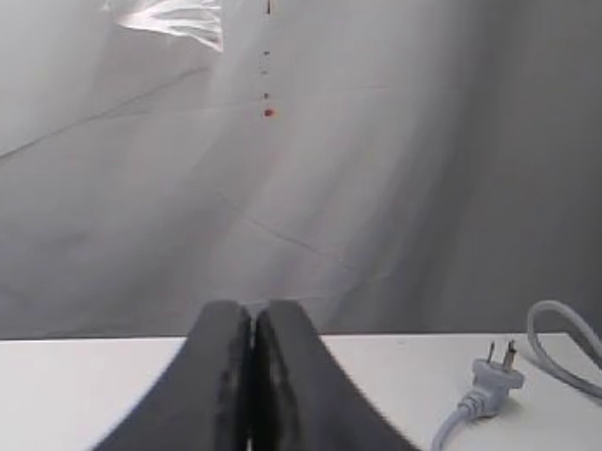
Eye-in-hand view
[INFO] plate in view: False
[INFO] camera range to the plug: 63.9 cm
